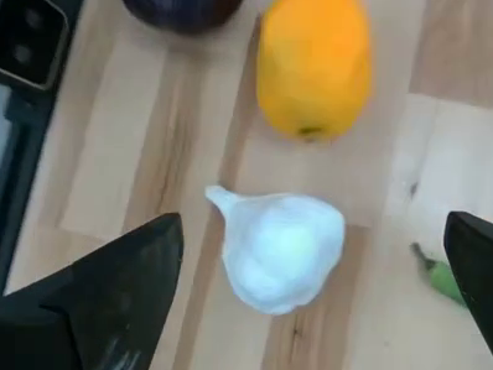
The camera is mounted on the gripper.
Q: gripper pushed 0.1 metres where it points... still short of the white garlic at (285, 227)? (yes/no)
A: no
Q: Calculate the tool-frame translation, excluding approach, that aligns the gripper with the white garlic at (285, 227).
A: Move 0.8 centimetres left and 2.2 centimetres down.
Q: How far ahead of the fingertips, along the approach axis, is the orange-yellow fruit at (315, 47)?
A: 7.4 centimetres along the approach axis.
